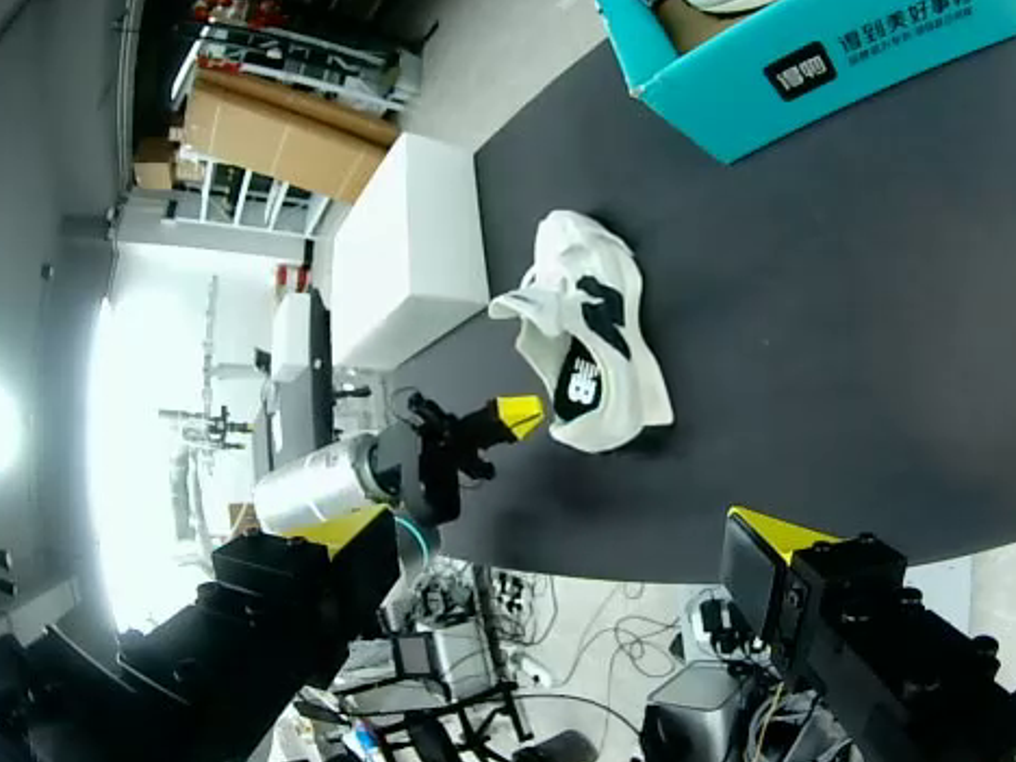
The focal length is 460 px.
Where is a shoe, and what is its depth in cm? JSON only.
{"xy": [582, 333], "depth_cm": 43.2}
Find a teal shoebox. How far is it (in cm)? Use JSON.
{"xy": [821, 24], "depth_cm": 23.3}
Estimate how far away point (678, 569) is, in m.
0.440
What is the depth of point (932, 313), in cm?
28.1
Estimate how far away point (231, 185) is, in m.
3.512
